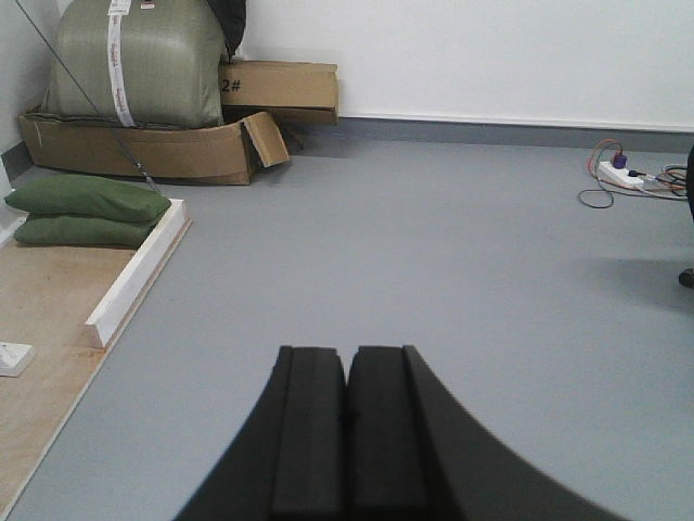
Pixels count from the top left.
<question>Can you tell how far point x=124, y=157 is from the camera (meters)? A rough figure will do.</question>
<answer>2.13m, roughly.</answer>
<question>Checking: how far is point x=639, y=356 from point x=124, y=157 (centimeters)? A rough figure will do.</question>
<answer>About 189cm, straight-line.</answer>
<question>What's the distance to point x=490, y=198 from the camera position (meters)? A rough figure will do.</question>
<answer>It's about 2.13m away.</answer>
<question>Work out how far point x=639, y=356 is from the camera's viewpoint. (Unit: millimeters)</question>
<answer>1406mm or so.</answer>
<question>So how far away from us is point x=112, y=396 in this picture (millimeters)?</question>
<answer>Maybe 1257mm.</answer>
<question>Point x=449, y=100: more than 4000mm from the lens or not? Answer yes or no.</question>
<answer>No</answer>
